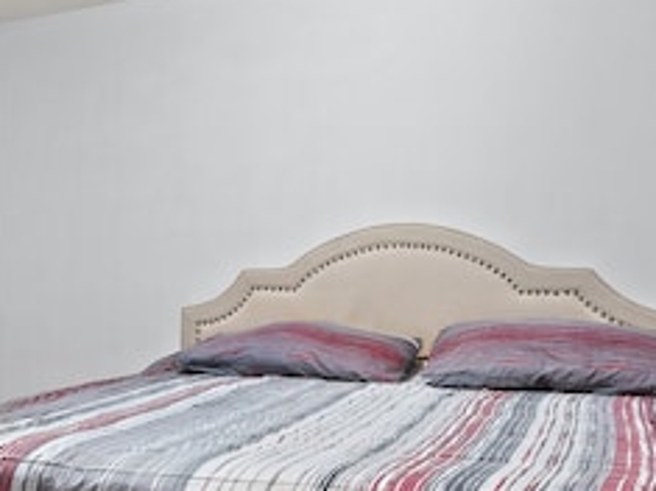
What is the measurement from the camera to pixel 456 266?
3.78m

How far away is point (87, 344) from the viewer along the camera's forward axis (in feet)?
14.4

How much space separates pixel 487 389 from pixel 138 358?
182cm

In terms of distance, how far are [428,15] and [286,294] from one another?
1262 millimetres

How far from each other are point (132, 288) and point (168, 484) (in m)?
2.62

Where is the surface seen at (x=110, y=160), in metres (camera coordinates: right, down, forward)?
(-1.04, -0.41, 4.37)

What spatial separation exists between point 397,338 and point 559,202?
783mm

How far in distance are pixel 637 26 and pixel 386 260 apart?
48.2 inches

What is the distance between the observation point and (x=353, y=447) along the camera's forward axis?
2.10 metres

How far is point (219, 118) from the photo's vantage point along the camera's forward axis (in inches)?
165

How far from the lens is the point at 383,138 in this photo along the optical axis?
12.9 feet

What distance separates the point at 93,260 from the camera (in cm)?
439

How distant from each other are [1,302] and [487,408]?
9.17 ft

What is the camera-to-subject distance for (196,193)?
4.22m

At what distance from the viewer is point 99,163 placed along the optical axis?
439 cm

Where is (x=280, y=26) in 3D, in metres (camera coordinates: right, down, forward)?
(-0.22, -0.95, 4.11)

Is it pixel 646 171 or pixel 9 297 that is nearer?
pixel 646 171

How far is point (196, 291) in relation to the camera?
13.8ft

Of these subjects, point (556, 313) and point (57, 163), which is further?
point (57, 163)

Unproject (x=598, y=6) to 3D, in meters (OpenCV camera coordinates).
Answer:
(0.96, -0.87, 3.69)

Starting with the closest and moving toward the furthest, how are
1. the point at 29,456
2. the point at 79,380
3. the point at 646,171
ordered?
the point at 29,456 < the point at 646,171 < the point at 79,380

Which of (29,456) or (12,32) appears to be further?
(12,32)

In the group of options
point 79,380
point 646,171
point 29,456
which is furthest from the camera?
point 79,380
